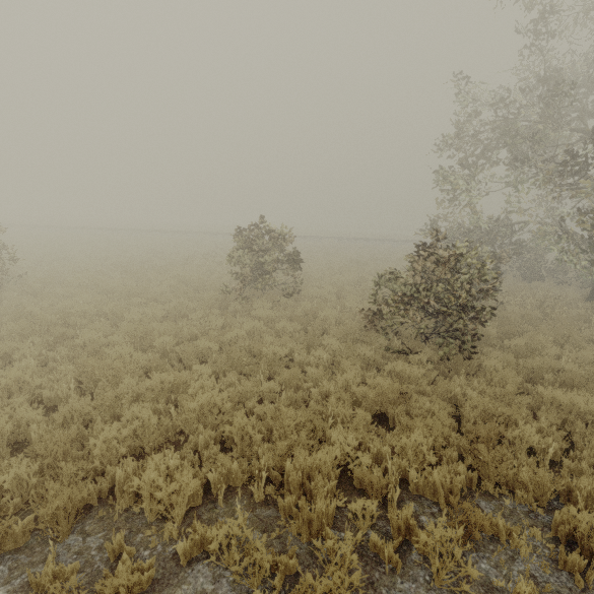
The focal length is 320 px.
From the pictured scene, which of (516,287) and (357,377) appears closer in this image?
(357,377)

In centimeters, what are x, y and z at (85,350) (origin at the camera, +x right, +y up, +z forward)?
(-490, -125, 746)

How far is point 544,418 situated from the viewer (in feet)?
19.4

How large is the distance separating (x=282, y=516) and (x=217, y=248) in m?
24.9

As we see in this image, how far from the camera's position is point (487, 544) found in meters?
3.65

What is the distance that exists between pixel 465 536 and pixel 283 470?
2425mm

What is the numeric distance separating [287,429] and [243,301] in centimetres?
754

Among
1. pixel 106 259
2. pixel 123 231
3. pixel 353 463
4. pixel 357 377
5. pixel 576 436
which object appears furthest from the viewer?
pixel 123 231

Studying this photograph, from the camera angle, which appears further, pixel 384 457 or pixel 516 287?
pixel 516 287

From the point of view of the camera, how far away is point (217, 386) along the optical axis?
20.1 ft

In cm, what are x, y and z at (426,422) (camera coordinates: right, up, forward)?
(212, -206, 525)

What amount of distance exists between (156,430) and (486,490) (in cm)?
486

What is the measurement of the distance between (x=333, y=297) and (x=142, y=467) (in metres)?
10.1

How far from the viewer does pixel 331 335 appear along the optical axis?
29.3 ft

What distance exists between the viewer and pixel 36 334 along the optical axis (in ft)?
27.5

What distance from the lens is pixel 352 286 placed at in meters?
15.9

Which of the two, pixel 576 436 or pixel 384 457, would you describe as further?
pixel 576 436

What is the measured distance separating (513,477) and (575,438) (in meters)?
1.75

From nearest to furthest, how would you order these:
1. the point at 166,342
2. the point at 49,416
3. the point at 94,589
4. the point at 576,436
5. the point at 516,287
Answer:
the point at 94,589
the point at 576,436
the point at 49,416
the point at 166,342
the point at 516,287

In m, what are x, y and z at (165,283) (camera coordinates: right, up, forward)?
(-5.55, 0.54, 13.64)

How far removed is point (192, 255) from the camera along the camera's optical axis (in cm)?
2301

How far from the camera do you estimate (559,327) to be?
10399mm
